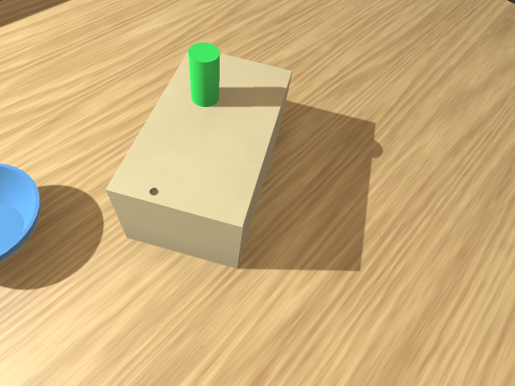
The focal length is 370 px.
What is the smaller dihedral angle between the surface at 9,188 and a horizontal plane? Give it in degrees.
approx. 52°

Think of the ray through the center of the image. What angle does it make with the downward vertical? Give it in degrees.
approx. 34°

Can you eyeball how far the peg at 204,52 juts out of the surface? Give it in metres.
approx. 0.05 m

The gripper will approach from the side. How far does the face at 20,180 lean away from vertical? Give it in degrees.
approx. 20°

